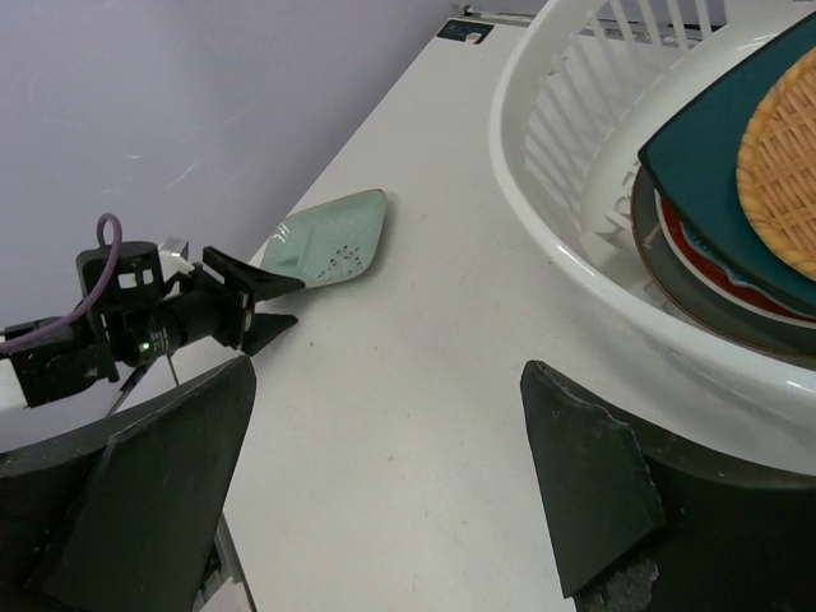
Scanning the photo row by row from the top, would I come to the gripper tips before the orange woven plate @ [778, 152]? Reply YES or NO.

NO

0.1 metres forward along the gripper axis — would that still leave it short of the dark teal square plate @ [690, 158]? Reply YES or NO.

YES

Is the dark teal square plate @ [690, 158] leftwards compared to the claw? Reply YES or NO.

NO

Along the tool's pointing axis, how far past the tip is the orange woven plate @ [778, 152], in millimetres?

175 millimetres

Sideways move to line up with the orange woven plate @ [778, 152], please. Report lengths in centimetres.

Right 22 centimetres

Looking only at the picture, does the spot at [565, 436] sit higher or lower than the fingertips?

Lower

